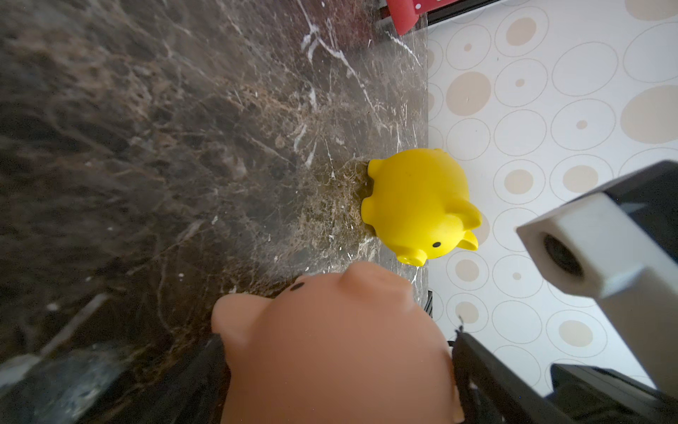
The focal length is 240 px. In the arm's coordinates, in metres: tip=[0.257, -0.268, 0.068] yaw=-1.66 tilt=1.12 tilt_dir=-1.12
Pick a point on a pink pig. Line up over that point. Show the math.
Pink pig: pixel (337, 352)
Spot straight below the gripper: (336, 346)
Error right in the picture ~ -0.016 m
Error up in the picture ~ 0.007 m, ignoring height (the point only appears below the landing spot because of the viewpoint)
Picture right, in the arm's axes = (cos(yaw), sin(yaw)) = (cos(-1.66), sin(-1.66)) = (-0.089, -0.996)
Picture up, in the arm's axes = (-sin(yaw), cos(yaw)) = (0.996, -0.089)
Move = error right * picture right + error up * picture up = -0.016 * (-0.089, -0.996) + 0.007 * (0.996, -0.089) = (0.008, 0.015) m
Target = tip + move = (0.257, -0.268) + (0.008, 0.015) = (0.265, -0.253) m
Length of the move = sqrt(0.008**2 + 0.015**2) = 0.017 m
Lined up already (within 0.02 m)? 0.017 < 0.02, so yes
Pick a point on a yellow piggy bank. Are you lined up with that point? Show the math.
Yellow piggy bank: pixel (422, 215)
Spot straight below the gripper: (336, 346)
Error right in the picture ~ 0.145 m
Error up in the picture ~ 0.048 m
Picture right, in the arm's axes = (cos(yaw), sin(yaw)) = (cos(-1.66), sin(-1.66)) = (-0.089, -0.996)
Picture up, in the arm's axes = (-sin(yaw), cos(yaw)) = (0.996, -0.089)
Move = error right * picture right + error up * picture up = 0.145 * (-0.089, -0.996) + 0.048 * (0.996, -0.089) = (0.035, -0.149) m
Target = tip + move = (0.257, -0.268) + (0.035, -0.149) = (0.292, -0.417) m
Length of the move = sqrt(0.035**2 + (-0.149)**2) = 0.153 m
Lined up (within 0.02 m)? 0.153 >= 0.02, so no
